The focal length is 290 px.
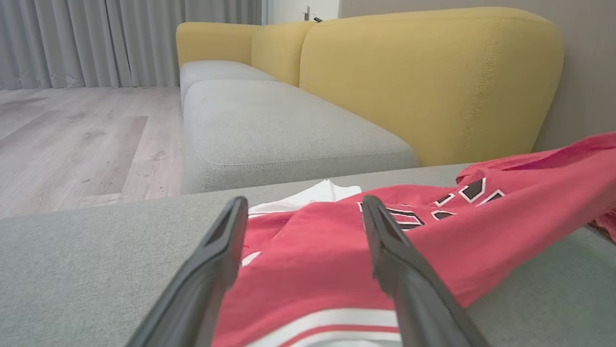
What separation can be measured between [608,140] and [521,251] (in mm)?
191

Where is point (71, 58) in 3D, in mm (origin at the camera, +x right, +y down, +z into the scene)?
(-2344, -1142, 2773)

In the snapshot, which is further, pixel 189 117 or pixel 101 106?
pixel 101 106

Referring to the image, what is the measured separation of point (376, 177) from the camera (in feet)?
1.476

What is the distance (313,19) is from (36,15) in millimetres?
2646

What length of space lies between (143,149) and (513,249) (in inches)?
63.84

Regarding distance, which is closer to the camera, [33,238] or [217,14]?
[33,238]

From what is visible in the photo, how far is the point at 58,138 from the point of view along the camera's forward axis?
153.7cm

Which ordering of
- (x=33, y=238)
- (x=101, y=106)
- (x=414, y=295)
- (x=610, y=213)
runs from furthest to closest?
(x=101, y=106) > (x=610, y=213) > (x=33, y=238) > (x=414, y=295)

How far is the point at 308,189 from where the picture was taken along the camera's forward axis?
1.260 feet

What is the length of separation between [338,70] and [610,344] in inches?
45.17

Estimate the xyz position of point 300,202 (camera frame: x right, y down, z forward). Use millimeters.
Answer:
(-9, 34, 343)

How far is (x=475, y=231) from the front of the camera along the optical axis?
19.6 cm

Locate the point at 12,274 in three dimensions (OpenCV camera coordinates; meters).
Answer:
(-0.249, 0.085, 0.224)

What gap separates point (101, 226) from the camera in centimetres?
29.3

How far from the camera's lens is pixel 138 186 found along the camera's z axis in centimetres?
111.6

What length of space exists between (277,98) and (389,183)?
69.0 centimetres

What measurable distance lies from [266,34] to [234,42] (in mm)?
592

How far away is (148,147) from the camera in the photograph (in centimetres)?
148.7

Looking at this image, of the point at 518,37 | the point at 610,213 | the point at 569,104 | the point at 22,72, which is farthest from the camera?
the point at 22,72

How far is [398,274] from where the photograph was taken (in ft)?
0.260

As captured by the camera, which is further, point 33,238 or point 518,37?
point 518,37

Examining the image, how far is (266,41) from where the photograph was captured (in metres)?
2.110
